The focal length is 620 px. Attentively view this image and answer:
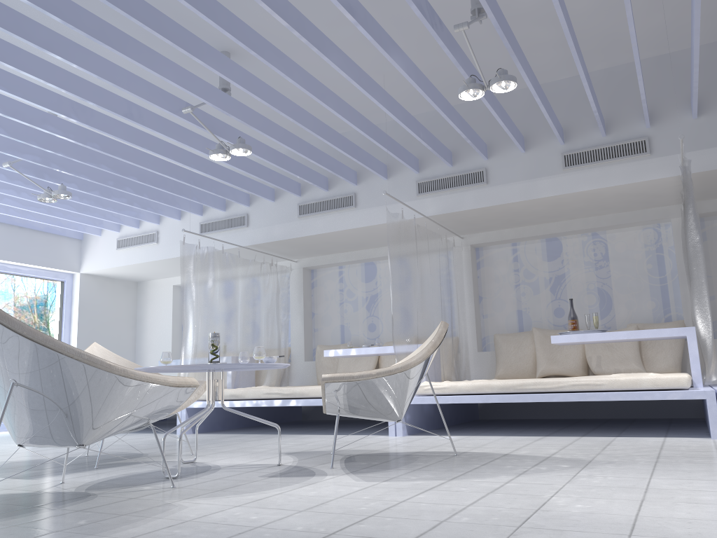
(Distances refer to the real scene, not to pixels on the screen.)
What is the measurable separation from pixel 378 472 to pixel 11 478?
1900 millimetres

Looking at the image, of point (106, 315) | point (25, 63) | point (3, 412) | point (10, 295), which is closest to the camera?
point (3, 412)

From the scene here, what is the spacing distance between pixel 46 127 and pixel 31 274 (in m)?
3.62

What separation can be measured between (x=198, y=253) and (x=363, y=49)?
268 cm

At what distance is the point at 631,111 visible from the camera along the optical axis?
17.5 ft

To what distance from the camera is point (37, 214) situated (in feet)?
24.4

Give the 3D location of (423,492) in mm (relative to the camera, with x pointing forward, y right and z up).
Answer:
(2380, 251, -855)

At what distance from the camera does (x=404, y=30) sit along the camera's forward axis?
4784 millimetres

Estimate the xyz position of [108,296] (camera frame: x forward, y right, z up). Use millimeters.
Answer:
(8702, -3508, -388)

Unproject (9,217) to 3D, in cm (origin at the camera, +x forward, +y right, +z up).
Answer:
(751, -422, 62)

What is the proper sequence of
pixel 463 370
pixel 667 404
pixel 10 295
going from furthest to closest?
pixel 10 295 → pixel 463 370 → pixel 667 404

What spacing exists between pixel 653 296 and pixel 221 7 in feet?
15.9

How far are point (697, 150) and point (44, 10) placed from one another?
188 inches

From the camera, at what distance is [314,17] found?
4.57 m

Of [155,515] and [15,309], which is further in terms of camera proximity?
[15,309]

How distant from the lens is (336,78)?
5493mm

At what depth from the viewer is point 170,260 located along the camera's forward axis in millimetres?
7768

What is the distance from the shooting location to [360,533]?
1760mm

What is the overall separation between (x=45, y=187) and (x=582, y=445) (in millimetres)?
5627

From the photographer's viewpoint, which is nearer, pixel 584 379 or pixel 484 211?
pixel 584 379

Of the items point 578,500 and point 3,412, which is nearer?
point 578,500

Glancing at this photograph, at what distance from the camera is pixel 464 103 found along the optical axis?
19.9 feet

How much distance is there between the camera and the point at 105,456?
162 inches
